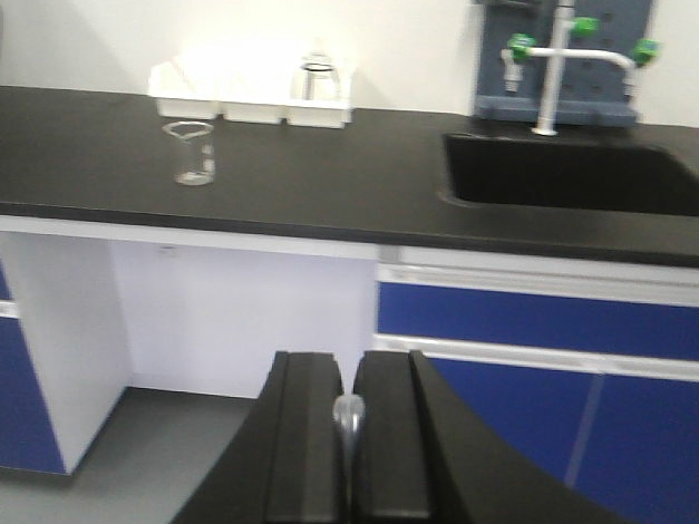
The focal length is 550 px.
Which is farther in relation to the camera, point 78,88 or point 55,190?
point 78,88

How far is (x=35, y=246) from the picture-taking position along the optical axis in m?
1.045

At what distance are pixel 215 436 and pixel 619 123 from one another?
124.6 centimetres

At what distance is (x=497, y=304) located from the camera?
89.3cm

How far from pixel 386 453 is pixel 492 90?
1426 millimetres

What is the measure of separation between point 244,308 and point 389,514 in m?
1.296

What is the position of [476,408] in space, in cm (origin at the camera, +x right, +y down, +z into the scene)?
(22.3, 25.8, 98.3)

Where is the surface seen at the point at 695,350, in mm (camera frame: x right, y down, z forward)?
(543, 139, 881)

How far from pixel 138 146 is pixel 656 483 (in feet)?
3.852

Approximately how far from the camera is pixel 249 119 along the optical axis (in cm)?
132.5

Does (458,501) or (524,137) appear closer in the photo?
(458,501)

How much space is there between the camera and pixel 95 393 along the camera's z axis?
1.304 meters

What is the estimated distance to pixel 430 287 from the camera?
0.896 m

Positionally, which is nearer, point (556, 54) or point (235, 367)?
point (556, 54)

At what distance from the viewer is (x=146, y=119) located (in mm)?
1308

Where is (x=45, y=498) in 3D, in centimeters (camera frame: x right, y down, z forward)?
(-66.6, 51.9, 122.7)

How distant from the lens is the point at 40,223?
908 mm

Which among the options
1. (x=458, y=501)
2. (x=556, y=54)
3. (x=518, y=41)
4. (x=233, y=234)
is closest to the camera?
(x=458, y=501)

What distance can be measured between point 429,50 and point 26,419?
1.245 m

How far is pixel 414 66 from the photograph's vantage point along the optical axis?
1410mm

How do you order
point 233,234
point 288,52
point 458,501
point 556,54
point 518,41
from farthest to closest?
point 288,52
point 556,54
point 518,41
point 233,234
point 458,501

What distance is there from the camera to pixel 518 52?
41.27 inches

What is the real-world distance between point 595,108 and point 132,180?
106.5 cm
